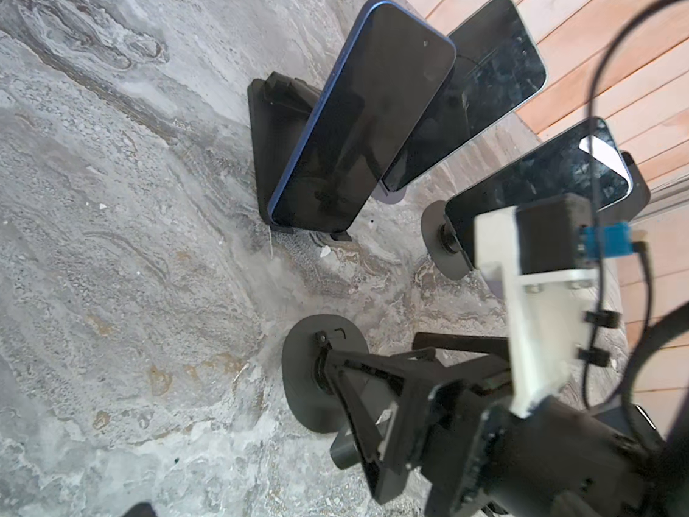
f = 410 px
Question: Which is closer to the camera if you compare the black stand at <271, 137> and the blue-edged phone at <363, 119>?
Answer: blue-edged phone

Question: Give me the difference in range between the point at <263, 81> and the point at <123, 92>, the first being farther. Measure in millimeters.
Answer: 67

Question: How far is the blue-edged phone at <363, 119> located from the point at <263, 81>? Measure in millimeters.
Answer: 128

Question: How far away from the viewer does the point at <577, 25> sit? Measure in millimeters.
Answer: 567

Question: From the camera's point of view, which is nearer: the point at <280, 277> or the point at <162, 377>?
Answer: point at <162, 377>

